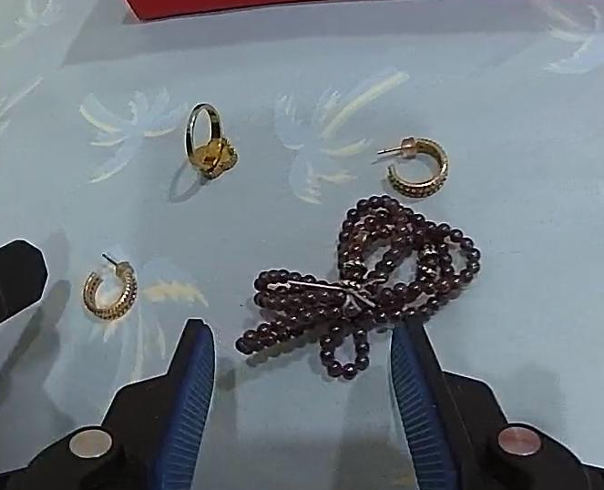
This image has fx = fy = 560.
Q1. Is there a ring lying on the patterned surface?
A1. Yes, a gold-coloured ring is there.

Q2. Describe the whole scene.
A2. Several pieces of jewellery are spread on a pale blue surface with a leafy white and yellow pattern: a gold-coloured ring, two gold-coloured hoop earrings and a bundle of dark beads. The black and blue fingers of a gripper reach in from the bottom, and part of a red object shows at the top edge.

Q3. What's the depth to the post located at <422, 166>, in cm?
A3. 16.1 centimeters

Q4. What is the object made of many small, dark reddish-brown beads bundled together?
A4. It is a string of beads, looped and tied into a bundle.

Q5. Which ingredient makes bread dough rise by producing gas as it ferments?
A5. Yeast

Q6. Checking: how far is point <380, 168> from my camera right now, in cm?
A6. 16.3 centimeters

